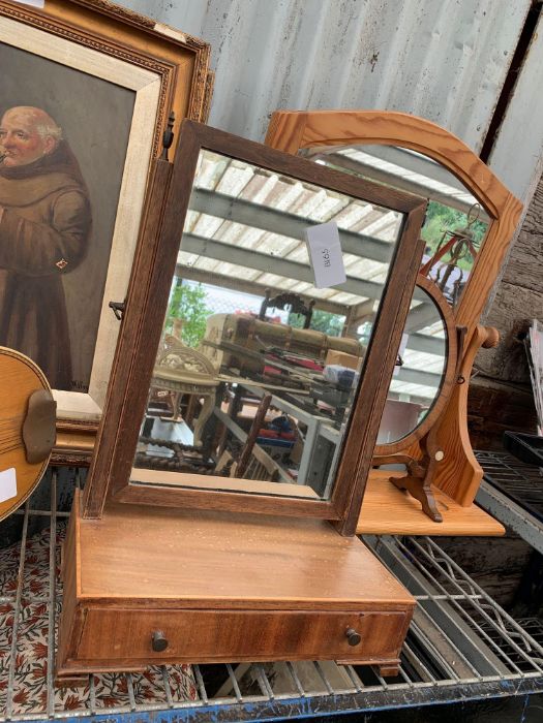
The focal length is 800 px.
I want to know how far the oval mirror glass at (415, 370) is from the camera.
1.207m
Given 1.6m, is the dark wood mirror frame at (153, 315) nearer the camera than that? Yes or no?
Yes
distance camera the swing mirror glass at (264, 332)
0.970m
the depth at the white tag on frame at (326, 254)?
0.976m
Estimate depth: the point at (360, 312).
1.004m
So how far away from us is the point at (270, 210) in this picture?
0.944m
